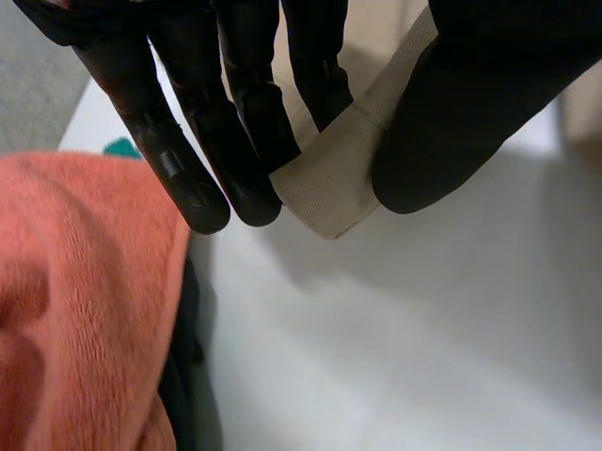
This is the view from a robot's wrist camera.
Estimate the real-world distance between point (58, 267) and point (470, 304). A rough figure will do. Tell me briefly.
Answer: Estimated: 0.19m.
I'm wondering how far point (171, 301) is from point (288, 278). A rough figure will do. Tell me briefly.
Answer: About 0.06m apart.
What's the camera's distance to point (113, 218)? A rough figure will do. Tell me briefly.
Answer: Depth: 0.21m.
